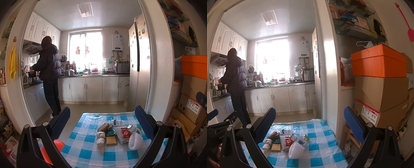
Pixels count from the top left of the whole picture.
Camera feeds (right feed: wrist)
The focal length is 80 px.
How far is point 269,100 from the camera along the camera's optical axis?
6.008 ft

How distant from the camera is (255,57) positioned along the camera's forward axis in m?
2.161

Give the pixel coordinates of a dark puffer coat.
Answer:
(237,81)

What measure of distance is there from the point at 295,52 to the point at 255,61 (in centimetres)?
132.3

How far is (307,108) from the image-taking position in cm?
201.3

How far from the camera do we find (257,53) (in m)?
2.198

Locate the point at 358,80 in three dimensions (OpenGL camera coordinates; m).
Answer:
(0.229, 0.017, -0.357)

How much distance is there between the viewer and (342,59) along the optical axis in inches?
19.46

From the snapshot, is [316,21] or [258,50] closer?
[316,21]

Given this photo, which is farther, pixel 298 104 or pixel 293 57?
pixel 293 57

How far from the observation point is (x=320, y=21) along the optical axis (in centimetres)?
53.6

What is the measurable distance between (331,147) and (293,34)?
277.5cm

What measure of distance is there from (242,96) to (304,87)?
4.539ft

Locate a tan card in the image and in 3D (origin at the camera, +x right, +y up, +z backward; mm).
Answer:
(276, 147), at (-191, -354, -337)

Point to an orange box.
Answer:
(379, 62)

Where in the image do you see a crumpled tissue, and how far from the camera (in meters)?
(267, 143), 0.339 meters

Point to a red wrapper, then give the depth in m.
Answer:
[288,141], 0.365 m

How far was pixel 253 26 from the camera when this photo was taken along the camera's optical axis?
4.410ft

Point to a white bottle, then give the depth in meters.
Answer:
(286, 131), 0.474 meters

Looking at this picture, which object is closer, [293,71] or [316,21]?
[316,21]

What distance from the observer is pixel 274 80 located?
7.302ft

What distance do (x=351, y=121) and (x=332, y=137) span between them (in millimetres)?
459

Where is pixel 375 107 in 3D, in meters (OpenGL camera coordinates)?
(0.244, -0.087, -0.234)
